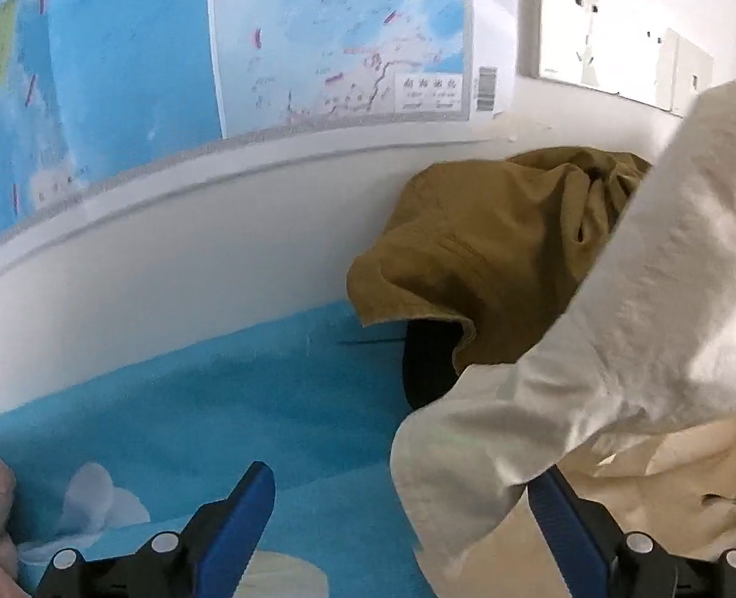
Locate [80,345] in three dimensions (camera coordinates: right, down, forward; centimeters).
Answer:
(-16.1, 1.8, 17.0)

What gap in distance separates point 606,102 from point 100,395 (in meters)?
0.371

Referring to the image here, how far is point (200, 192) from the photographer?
0.161 metres

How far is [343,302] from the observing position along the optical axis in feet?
0.729

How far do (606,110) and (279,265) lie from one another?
23.7cm

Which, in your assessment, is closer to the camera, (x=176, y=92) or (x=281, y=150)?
(x=176, y=92)

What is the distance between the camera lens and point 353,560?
0.154m

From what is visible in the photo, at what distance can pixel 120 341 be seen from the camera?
0.180 metres

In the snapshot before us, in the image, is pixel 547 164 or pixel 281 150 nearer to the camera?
pixel 281 150

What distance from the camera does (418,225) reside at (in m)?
0.191

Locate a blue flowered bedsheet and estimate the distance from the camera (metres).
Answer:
(303, 409), 0.217 metres

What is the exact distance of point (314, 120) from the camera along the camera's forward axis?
6.40 inches

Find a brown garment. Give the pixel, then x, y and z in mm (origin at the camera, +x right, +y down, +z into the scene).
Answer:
(490, 247), at (60, -27, 184)

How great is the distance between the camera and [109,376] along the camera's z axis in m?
0.186

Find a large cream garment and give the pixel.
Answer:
(678, 309)

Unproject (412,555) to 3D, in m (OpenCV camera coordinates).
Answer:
(0.020, 0.123, 0.155)

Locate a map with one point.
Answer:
(147, 59)

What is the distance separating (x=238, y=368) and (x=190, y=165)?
0.113 metres

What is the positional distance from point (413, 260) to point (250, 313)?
9.2 cm

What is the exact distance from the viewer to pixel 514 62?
0.568ft

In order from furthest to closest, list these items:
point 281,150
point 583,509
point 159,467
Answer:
point 159,467, point 281,150, point 583,509
